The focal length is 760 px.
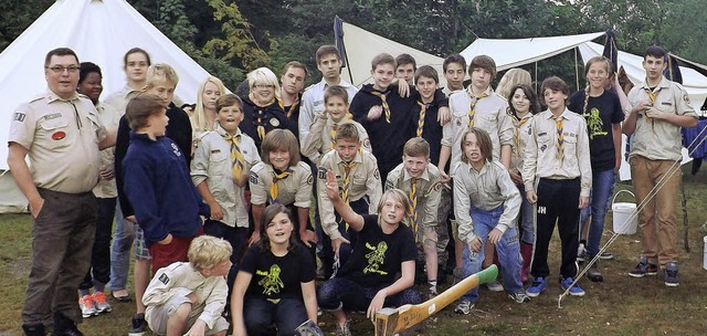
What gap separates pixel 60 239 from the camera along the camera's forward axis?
12.6ft

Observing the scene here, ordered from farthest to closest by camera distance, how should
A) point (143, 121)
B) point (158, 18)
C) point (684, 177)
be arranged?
point (158, 18), point (684, 177), point (143, 121)

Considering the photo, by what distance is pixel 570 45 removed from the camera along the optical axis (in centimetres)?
969

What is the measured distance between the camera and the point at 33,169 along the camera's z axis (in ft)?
12.5

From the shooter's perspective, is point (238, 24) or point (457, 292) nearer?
point (457, 292)

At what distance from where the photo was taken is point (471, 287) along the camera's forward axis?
437cm

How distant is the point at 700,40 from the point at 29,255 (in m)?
11.3

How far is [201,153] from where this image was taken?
14.2ft

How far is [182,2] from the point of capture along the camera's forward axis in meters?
12.9

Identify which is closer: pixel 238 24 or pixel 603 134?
pixel 603 134

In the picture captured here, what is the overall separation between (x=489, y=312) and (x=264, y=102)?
6.28ft

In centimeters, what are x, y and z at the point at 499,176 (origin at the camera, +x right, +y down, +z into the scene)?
(90, 5, 466)

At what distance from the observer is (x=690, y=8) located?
1319cm

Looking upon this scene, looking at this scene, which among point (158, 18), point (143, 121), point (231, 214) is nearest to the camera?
point (143, 121)

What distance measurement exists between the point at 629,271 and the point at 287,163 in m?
2.82

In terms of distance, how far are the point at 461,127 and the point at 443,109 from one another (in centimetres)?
17

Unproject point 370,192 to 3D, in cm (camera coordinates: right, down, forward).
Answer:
(10, 15, 456)

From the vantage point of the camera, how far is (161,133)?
375 cm

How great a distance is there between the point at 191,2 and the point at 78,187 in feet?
31.8

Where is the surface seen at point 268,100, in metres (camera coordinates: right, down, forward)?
(-0.54, -0.43, 4.80)

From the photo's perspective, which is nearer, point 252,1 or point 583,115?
point 583,115

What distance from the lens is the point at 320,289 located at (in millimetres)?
4188

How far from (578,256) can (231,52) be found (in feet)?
26.0
